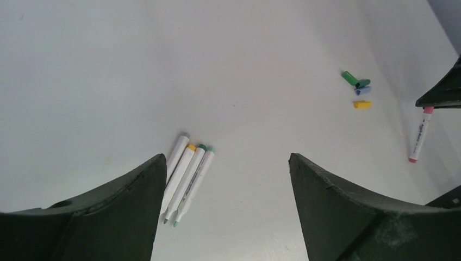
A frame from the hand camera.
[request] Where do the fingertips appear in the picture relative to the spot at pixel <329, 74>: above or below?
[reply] In the picture, the fingertips are below the spot at pixel <329, 74>.
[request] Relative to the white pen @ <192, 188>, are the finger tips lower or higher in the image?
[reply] The finger tips are higher in the image.
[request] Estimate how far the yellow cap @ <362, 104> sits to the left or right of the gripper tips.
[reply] From here, 24.4 centimeters to the right.
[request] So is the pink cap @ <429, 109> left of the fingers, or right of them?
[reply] Should be right.
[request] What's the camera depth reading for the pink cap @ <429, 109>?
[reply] The camera is 41.6 centimeters from the pink cap @ <429, 109>.
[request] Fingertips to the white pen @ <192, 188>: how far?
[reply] I'd put it at 17.6 centimeters.
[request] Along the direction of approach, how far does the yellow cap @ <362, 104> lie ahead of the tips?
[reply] 23.0 centimeters forward.
